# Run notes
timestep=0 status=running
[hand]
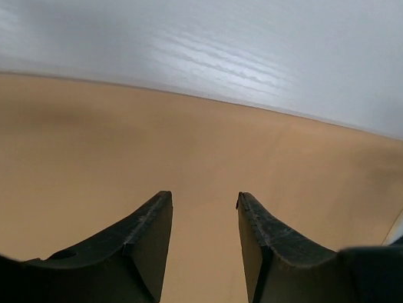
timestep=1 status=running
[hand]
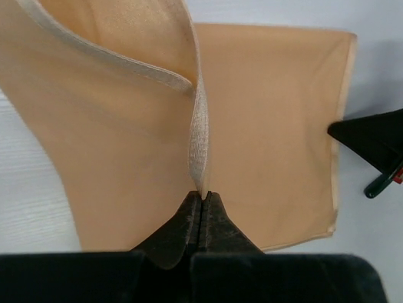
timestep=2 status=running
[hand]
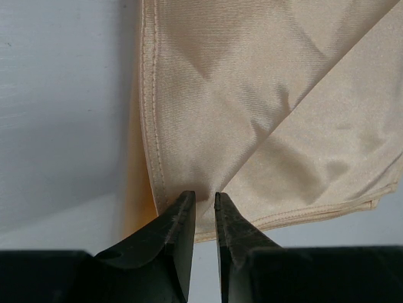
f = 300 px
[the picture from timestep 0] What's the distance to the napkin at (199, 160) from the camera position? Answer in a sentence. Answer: From where the picture was taken, the napkin at (199, 160) is about 9.4 in away.
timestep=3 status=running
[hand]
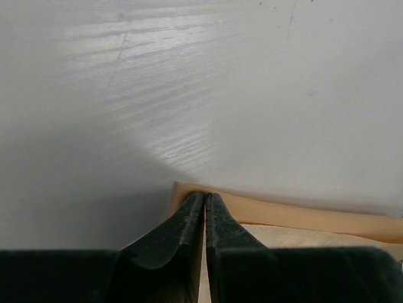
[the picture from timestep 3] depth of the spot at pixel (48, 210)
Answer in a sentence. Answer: Along the camera's viewing axis, the spot at pixel (48, 210) is 4.6 in out.
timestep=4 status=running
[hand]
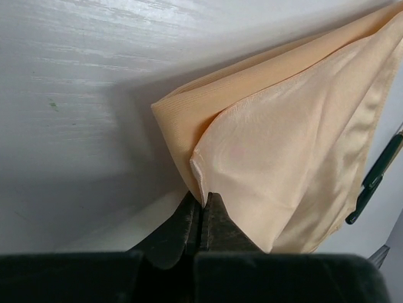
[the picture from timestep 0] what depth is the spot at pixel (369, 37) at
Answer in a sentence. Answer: Looking through the camera, the spot at pixel (369, 37) is about 10.1 in away.
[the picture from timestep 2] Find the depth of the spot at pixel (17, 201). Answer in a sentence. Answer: The range from the camera to the spot at pixel (17, 201) is 5.4 in.
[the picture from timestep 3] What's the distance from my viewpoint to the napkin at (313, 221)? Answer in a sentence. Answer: The depth of the napkin at (313, 221) is 8.1 in.
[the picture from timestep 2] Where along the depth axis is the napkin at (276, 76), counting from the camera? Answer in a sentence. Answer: The range from the camera to the napkin at (276, 76) is 6.4 in.
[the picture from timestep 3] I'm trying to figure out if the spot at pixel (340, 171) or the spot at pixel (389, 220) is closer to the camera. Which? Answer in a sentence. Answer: Depth-wise, of the spot at pixel (340, 171) and the spot at pixel (389, 220), the nearer is the spot at pixel (340, 171).
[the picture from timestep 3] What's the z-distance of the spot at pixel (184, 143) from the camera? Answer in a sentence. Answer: From the lens, the spot at pixel (184, 143) is about 5.5 in away.
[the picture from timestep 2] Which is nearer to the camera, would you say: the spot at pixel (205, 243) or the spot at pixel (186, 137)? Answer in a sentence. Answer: Of the spot at pixel (205, 243) and the spot at pixel (186, 137), nearest the camera position is the spot at pixel (186, 137).
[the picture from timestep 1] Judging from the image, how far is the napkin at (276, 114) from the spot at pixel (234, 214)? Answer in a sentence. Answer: A string stretched from the napkin at (276, 114) to the spot at pixel (234, 214) would measure 4.5 in.
